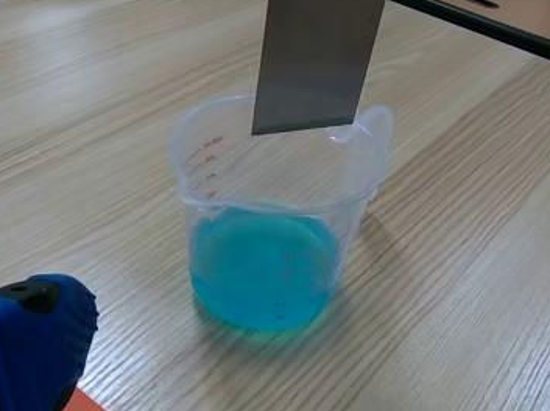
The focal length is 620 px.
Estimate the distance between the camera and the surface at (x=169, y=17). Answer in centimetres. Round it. I'd say 59 cm.
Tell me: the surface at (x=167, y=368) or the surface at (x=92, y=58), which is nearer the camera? The surface at (x=167, y=368) is closer to the camera.
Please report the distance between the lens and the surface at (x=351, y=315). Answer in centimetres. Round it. Maybe 31 cm.
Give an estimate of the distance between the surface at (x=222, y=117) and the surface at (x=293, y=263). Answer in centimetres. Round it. About 8 cm, straight-line.
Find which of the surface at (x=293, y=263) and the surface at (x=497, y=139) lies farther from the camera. Looks like the surface at (x=497, y=139).
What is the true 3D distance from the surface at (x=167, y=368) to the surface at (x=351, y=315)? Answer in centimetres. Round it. Close to 10 cm.
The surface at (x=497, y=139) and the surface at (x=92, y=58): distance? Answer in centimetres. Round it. Estimated: 33 cm.
